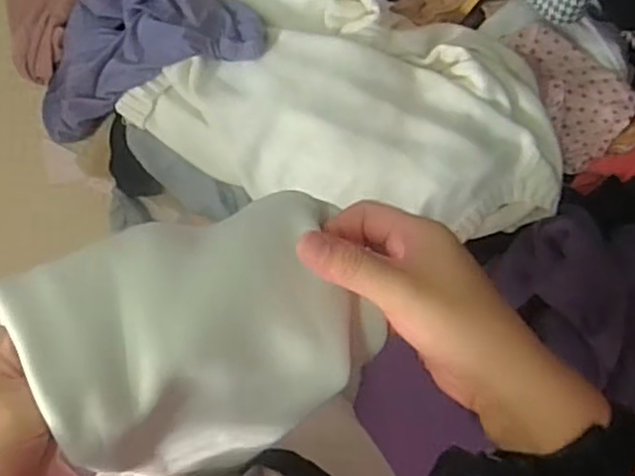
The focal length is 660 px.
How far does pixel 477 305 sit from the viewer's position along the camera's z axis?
1.015 ft

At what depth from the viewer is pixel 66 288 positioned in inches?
11.48

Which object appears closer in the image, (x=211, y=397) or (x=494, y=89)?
(x=211, y=397)

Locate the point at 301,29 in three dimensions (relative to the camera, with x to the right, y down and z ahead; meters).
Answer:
(-0.032, -0.408, 1.289)

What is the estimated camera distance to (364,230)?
1.181 feet

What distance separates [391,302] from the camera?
0.31 meters

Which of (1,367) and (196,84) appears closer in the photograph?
(1,367)

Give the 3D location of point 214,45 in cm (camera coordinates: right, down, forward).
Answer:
(-20.1, -37.3, 127.2)

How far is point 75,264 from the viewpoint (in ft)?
0.99

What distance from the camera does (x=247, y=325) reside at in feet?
1.03

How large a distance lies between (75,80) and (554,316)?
1.07 metres

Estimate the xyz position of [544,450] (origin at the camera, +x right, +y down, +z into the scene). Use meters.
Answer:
(0.105, 0.099, 0.308)

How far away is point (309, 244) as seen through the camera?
31.4 centimetres

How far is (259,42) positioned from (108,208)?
0.48 m

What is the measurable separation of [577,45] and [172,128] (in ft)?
2.73

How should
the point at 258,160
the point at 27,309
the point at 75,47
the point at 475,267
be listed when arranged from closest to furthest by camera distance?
the point at 27,309, the point at 475,267, the point at 258,160, the point at 75,47

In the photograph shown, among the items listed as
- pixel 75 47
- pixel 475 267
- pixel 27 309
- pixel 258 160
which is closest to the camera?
pixel 27 309

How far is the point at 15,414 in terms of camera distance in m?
0.28

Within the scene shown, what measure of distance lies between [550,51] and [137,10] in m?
0.83

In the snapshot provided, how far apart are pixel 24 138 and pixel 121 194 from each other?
0.26m

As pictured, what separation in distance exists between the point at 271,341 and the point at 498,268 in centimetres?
103.4

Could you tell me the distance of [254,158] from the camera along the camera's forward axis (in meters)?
1.22

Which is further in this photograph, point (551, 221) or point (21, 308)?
point (551, 221)
